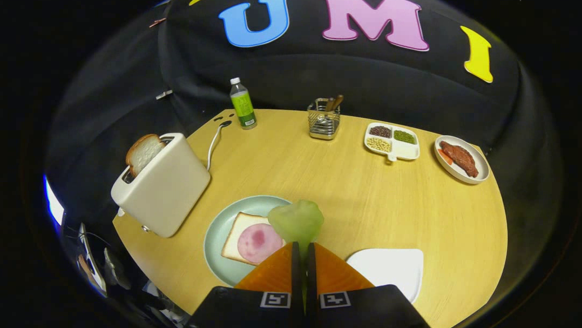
- Please compute the straight-line distance between the green-labelled bottle at x=242, y=105 and the cream toaster at x=163, y=185. Tell me briefly.
- Looks like 39.3 cm.
- how far away is the green-labelled bottle at x=242, y=105 from the camera in this shot
Tell me briefly.
- Somewhere near 55.7 cm.
- Could you figure out which of the spot at pixel x=166, y=120 and the light green plate at x=216, y=239 is farther away? Tell me briefly.
- The spot at pixel x=166, y=120 is the more distant one.
- Can you see whether the cream toaster at x=163, y=185 or the spot at pixel x=433, y=111 is farther from the camera? Tell me briefly.
- The spot at pixel x=433, y=111 is farther.
- Give me the depth of the spot at pixel x=282, y=272. Tell me briefly.
- Around 9.2 cm.
- Does the white tray at x=390, y=269 or the spot at pixel x=261, y=219 sit farther from the camera? Tell me briefly.
- I'd go with the spot at pixel x=261, y=219.
